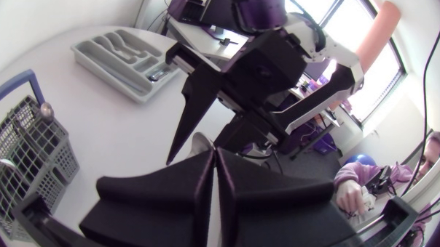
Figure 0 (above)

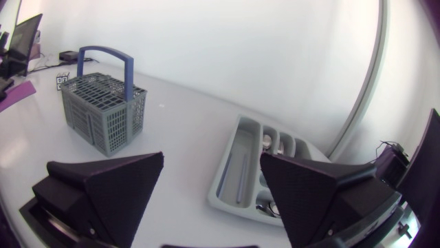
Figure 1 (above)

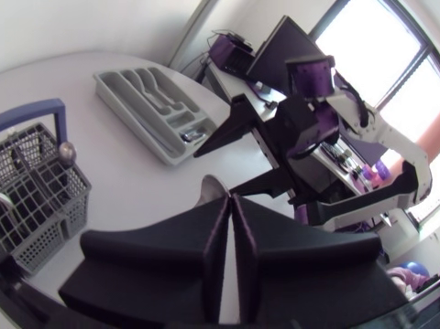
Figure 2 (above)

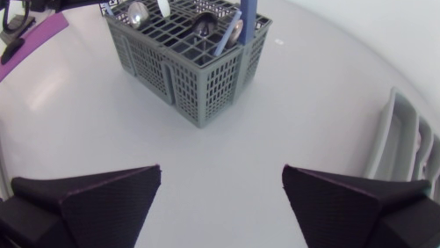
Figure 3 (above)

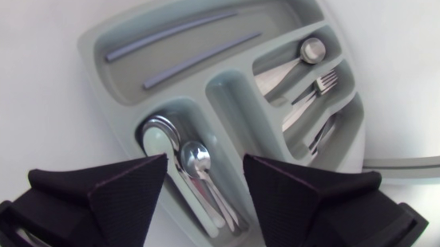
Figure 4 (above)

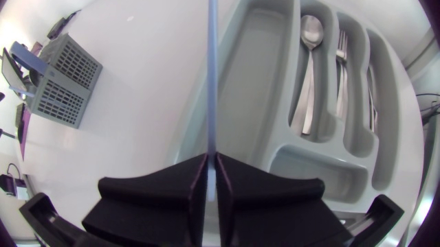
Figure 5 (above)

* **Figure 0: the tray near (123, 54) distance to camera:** 521 mm
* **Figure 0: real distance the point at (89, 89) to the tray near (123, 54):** 235 mm
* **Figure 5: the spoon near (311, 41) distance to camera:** 182 mm
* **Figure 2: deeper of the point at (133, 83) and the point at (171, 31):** The point at (171, 31)
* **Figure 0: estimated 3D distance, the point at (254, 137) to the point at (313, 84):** 2028 mm
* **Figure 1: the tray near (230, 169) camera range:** 376 mm
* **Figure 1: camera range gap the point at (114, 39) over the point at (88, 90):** 486 mm
